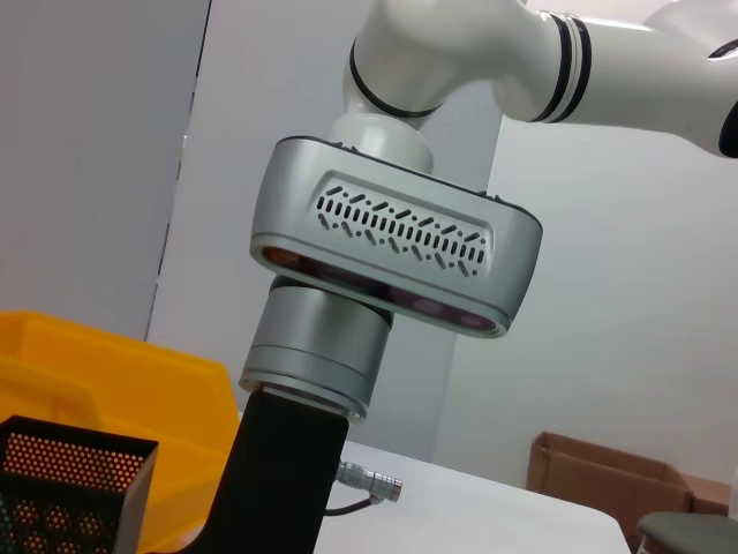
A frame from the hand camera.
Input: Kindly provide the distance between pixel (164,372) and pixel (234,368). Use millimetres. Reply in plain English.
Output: The distance from pixel (164,372) to pixel (234,368) is 414 mm.
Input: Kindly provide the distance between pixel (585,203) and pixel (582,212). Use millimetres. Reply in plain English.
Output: The distance from pixel (585,203) to pixel (582,212) is 36 mm.
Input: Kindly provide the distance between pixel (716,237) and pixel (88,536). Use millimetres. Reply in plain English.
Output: The distance from pixel (716,237) to pixel (88,536) is 2884 mm.
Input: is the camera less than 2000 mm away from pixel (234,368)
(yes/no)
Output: Yes.
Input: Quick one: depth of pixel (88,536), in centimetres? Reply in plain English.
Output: The z-distance from the camera to pixel (88,536) is 28.1 cm.
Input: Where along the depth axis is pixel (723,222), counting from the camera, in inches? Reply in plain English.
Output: Pixel (723,222) is at a depth of 107.6 in.
